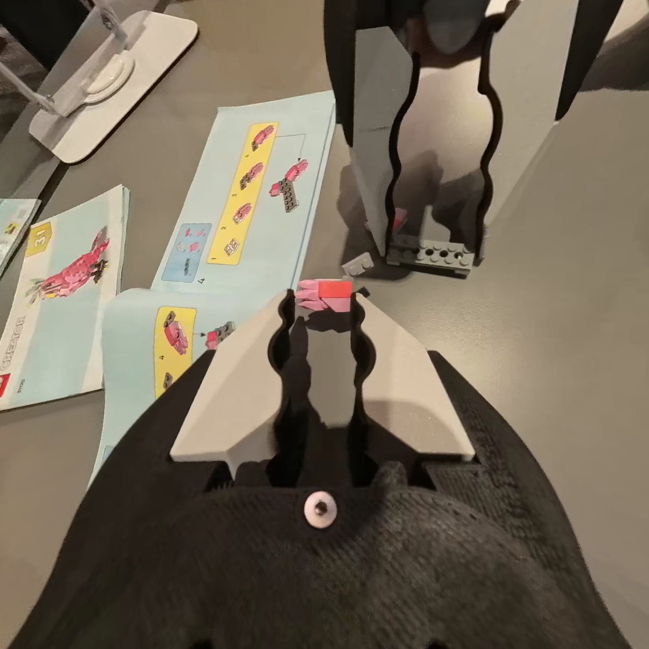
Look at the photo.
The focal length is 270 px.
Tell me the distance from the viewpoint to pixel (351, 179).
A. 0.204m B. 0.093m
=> A
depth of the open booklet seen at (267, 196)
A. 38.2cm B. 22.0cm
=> B
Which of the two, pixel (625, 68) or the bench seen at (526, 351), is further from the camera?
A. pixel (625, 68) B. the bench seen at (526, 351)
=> A
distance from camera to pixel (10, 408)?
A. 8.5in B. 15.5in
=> A
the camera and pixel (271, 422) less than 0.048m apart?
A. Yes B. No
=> B
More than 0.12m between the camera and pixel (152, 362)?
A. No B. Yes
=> B
